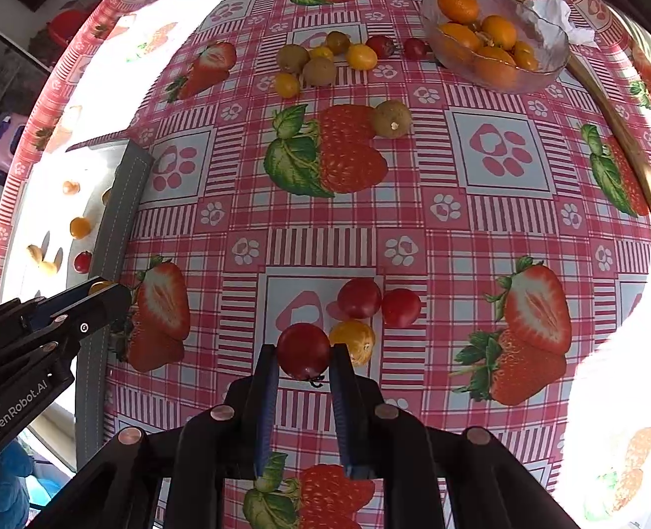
A straight line from the red tomato at (302, 349) to point (56, 391) would be 3.9 inches long.
Comparing point (241, 309) with the red tomato at (302, 349), the nearer to the camera is the red tomato at (302, 349).
From point (241, 309) to point (123, 147) it is 7.1 inches.
Point (251, 333) sits 7.2 inches from the camera.
